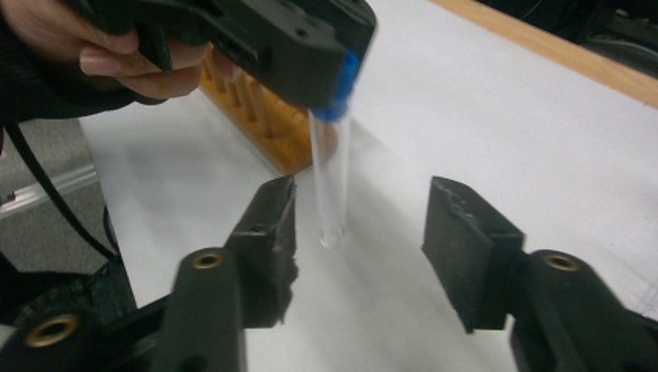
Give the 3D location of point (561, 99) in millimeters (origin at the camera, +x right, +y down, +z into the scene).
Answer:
(251, -93, 362)

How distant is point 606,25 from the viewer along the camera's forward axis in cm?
165.2

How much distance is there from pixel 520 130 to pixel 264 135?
250 millimetres

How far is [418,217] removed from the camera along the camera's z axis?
27.1 cm

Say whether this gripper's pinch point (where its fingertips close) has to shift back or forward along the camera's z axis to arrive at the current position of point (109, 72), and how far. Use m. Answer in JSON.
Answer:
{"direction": "forward", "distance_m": 0.034}

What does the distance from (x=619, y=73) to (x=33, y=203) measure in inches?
60.68

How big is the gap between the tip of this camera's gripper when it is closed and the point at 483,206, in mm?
42

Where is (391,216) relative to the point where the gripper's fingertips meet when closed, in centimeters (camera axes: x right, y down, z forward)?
(4.2, 1.8, 16.1)

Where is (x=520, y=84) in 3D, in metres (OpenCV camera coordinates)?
(0.218, -0.115, 0.381)

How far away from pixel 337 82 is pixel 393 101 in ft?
0.942

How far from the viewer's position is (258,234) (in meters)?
0.071

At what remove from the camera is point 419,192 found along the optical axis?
0.287 meters

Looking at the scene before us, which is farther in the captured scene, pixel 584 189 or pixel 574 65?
pixel 574 65

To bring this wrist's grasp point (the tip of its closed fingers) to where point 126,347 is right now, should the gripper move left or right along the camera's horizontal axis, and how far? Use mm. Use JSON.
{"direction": "left", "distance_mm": 47}

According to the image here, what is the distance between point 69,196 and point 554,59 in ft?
4.569

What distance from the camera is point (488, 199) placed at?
11.06 inches

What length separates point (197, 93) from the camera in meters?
0.384

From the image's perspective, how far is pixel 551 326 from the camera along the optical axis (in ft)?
0.176

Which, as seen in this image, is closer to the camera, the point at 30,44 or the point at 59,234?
the point at 30,44

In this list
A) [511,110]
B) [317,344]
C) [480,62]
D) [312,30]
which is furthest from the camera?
[480,62]

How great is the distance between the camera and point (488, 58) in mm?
417

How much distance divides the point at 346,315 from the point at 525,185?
191mm

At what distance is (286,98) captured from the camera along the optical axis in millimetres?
101

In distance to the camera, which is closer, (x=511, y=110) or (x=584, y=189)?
(x=584, y=189)

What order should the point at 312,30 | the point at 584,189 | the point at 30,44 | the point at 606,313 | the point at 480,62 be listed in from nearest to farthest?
the point at 606,313 < the point at 312,30 < the point at 30,44 < the point at 584,189 < the point at 480,62

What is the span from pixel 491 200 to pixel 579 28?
1.576m

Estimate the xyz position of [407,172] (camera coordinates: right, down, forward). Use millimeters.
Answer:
(70, -11, 301)
